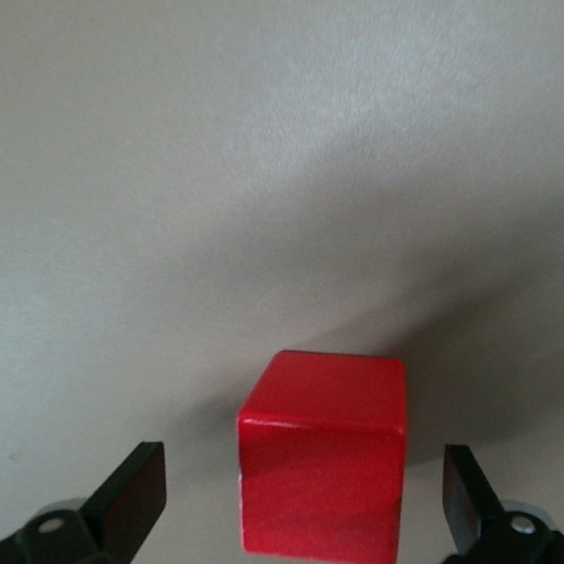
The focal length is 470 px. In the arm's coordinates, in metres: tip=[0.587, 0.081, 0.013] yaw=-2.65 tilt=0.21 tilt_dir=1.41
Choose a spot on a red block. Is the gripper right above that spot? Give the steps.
Red block: pixel (322, 416)
Going straight down, the gripper lands at: (306, 455)
Offset right in the image ≈ 0.010 m
Offset up in the image ≈ 0.029 m
Image right, in the arm's axes = (cos(yaw), sin(yaw)) = (cos(-2.65), sin(-2.65)) = (-0.882, -0.472)
Image up, in the arm's axes = (-sin(yaw), cos(yaw)) = (0.472, -0.882)
Move = offset right · image right + offset up · image up = 0.010 · (-0.882, -0.472) + 0.029 · (0.472, -0.882) = (0.005, -0.030) m
Goal = tip + move = (0.587, 0.081) + (0.005, -0.030) = (0.592, 0.051) m
Distance to move = √(0.005² + (-0.030)²) = 0.030 m
Lined up (within 0.02 m)? 0.030 ≥ 0.02, so no
